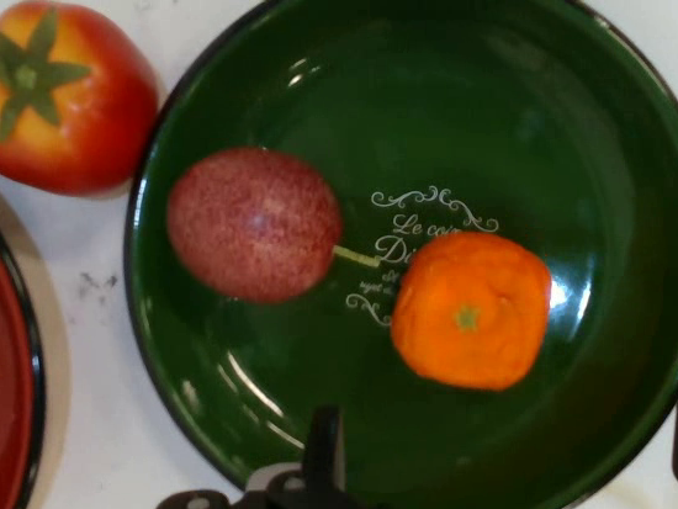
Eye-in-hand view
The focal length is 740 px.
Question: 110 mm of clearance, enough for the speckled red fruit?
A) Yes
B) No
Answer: A

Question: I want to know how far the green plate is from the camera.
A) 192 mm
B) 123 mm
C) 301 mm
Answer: C

